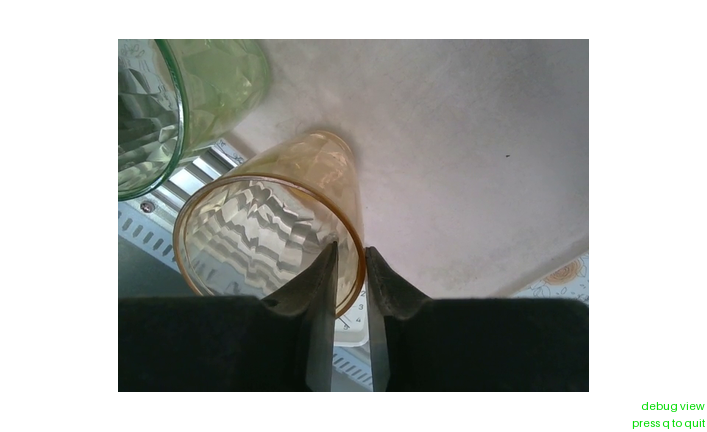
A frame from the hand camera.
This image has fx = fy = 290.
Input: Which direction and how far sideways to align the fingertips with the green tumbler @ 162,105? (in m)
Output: Left: 0.154 m
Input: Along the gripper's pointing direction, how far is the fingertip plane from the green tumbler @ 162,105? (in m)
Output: 0.134 m
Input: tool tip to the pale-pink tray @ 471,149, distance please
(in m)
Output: 0.152 m
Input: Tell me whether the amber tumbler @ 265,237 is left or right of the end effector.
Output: Left
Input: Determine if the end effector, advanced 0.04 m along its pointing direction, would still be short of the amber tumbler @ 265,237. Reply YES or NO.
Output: NO
